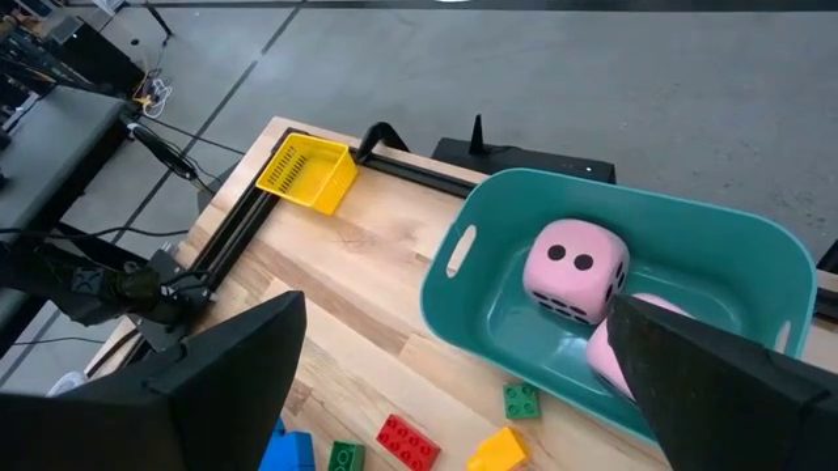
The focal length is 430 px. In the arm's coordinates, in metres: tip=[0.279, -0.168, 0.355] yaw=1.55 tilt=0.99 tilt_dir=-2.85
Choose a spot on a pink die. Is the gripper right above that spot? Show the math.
Pink die: pixel (578, 261)
Going straight down, the gripper lands at: (598, 448)
Offset right in the picture: about 0.021 m (measured in the arm's xy plane; from this camera angle, the point appears left of the landing spot)
Offset up in the picture: about 0.150 m
Picture right, in the arm's axes = (cos(yaw), sin(yaw)) = (cos(1.55), sin(1.55)) = (0.021, 1.000)
Picture up, in the arm's axes = (-sin(yaw), cos(yaw)) = (-1.000, 0.021)
Move = offset right * picture right + offset up * picture up = 0.021 * (0.021, 1.000) + 0.150 * (-1.000, 0.021) = (-0.150, 0.024) m
New position = tip + move = (0.279, -0.168) + (-0.150, 0.024) = (0.129, -0.144) m
Distance to move = sqrt((-0.150)^2 + 0.024^2) = 0.152 m
Lined up (within 0.02 m)? 0.152 >= 0.02, so no
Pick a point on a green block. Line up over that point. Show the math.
Green block: pixel (519, 393)
Going straight down, the gripper lands at: (598, 448)
Offset right in the picture: about -0.065 m
Offset up in the picture: about 0.053 m
Picture right, in the arm's axes = (cos(yaw), sin(yaw)) = (cos(1.55), sin(1.55)) = (0.021, 1.000)
Picture up, in the arm's axes = (-sin(yaw), cos(yaw)) = (-1.000, 0.021)
Move = offset right * picture right + offset up * picture up = -0.065 * (0.021, 1.000) + 0.053 * (-1.000, 0.021) = (-0.054, -0.064) m
New position = tip + move = (0.279, -0.168) + (-0.054, -0.064) = (0.225, -0.232) m
Distance to move = sqrt((-0.054)^2 + (-0.064)^2) = 0.084 m
Lined up before moving (within 0.02 m)? 0.084 >= 0.02, so no
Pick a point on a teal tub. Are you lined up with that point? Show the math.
Teal tub: pixel (720, 261)
Going straight down, the gripper lands at: (598, 448)
Offset right in the picture: about 0.137 m
Offset up in the picture: about 0.139 m
Picture right, in the arm's axes = (cos(yaw), sin(yaw)) = (cos(1.55), sin(1.55)) = (0.021, 1.000)
Picture up, in the arm's axes = (-sin(yaw), cos(yaw)) = (-1.000, 0.021)
Move = offset right * picture right + offset up * picture up = 0.137 * (0.021, 1.000) + 0.139 * (-1.000, 0.021) = (-0.136, 0.140) m
New position = tip + move = (0.279, -0.168) + (-0.136, 0.140) = (0.143, -0.028) m
Distance to move = sqrt((-0.136)^2 + 0.140^2) = 0.195 m
Lined up (within 0.02 m)? 0.195 >= 0.02, so no
